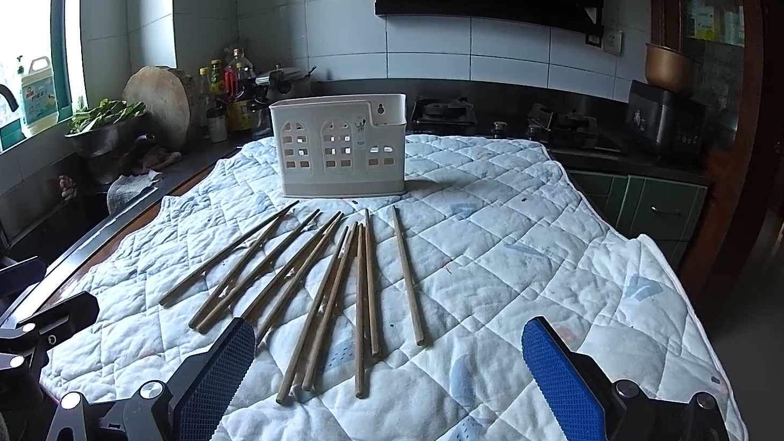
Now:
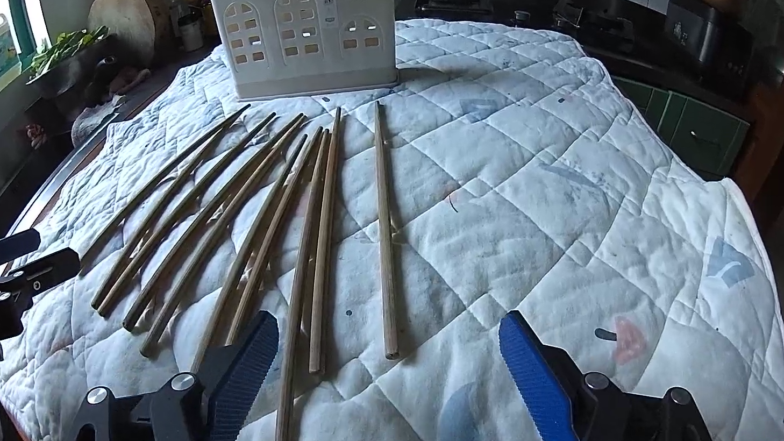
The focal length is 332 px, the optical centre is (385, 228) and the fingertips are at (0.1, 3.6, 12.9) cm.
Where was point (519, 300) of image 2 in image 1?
[491, 318]
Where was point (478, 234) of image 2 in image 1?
[464, 285]
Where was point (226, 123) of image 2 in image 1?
[281, 213]
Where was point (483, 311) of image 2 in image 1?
[470, 324]
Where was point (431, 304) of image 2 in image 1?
[439, 320]
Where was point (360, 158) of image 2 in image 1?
[386, 243]
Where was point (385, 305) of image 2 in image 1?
[414, 320]
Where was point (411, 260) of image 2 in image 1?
[425, 299]
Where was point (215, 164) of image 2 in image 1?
[281, 241]
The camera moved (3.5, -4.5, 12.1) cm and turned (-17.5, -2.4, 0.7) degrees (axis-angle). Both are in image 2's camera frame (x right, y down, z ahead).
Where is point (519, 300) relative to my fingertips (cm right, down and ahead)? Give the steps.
Same point in image 1: (491, 318)
Lens distortion: small
Without the rotation = (491, 318) rotated by (17.5, 2.4, -0.7) degrees = (503, 214)
Shift in y = 214 - 300 = -86 px
Pixels from centre = 214 - 228 = -14 px
Depth = (focal length * move down - pixels from centre * move ahead) / shift = (332 * (-4.5) - (-14) * 12.1) / (-86) = (-1494 - (-169.4)) / (-86) = -1324.6 / (-86) = 15.4 cm
Right of the camera ~ 6.7 cm
Down from the camera ~ 3.6 cm
From the fingertips = (right, down, depth) - fingertips = (6.7, 3.6, 15.4) - (0.1, 3.6, 12.9) = (6.6, 0.0, 2.5) cm
Would the fingertips close on that exact spot? no
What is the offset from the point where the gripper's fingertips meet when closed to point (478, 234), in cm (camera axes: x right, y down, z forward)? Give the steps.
Same point in image 1: (464, 285)
Lens distortion: small
Without the rotation = (464, 285) rotated by (17.5, 2.4, -0.7) degrees = (479, 182)
Shift in y = 182 - 234 = -52 px
Pixels from centre = 182 - 228 = -46 px
Depth = (focal length * move down - pixels from centre * move ahead) / shift = (332 * (-4.5) - (-46) * 12.1) / (-52) = (-1494 - (-556.6)) / (-52) = -937.4 / (-52) = 18.0 cm
Right of the camera ~ 5.2 cm
Down from the camera ~ 0.3 cm
From the fingertips = (right, down, depth) - fingertips = (5.2, 0.3, 18.0) - (0.1, 3.6, 12.9) = (5.1, -3.3, 5.1) cm
Would the fingertips close on that exact spot? no
